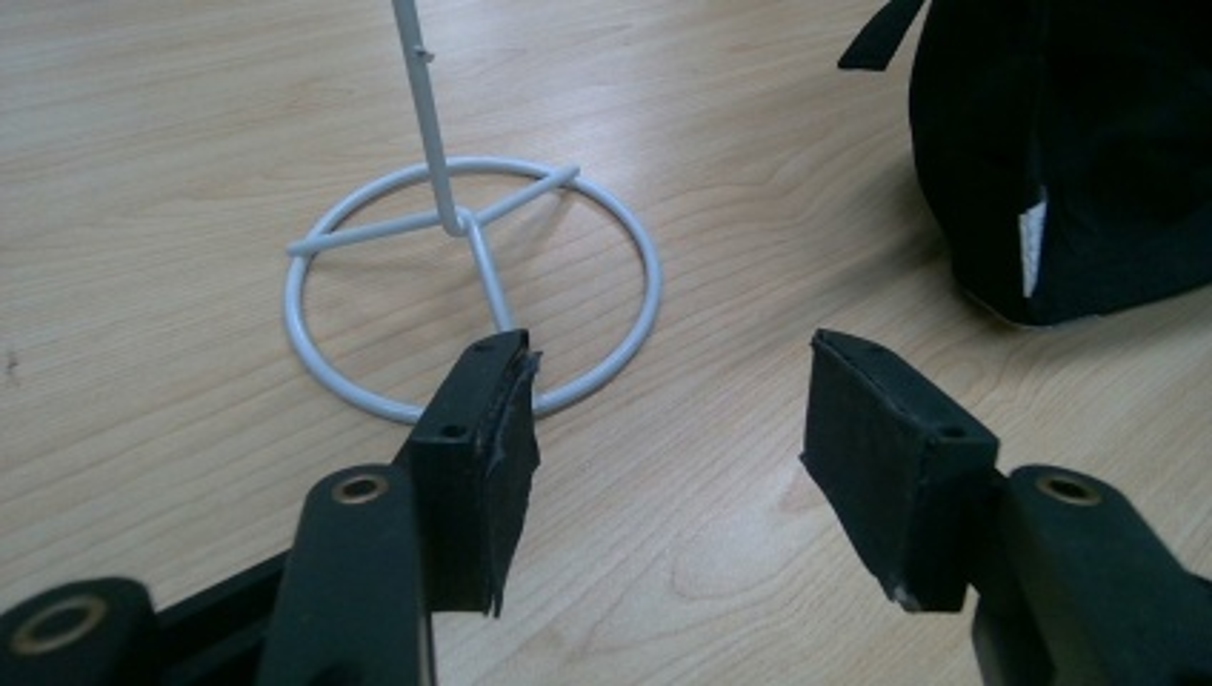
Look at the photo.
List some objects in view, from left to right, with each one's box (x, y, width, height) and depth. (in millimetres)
- white wire stand: [283, 0, 380, 423]; 209 mm
- black fabric bag: [840, 0, 372, 326]; 209 mm

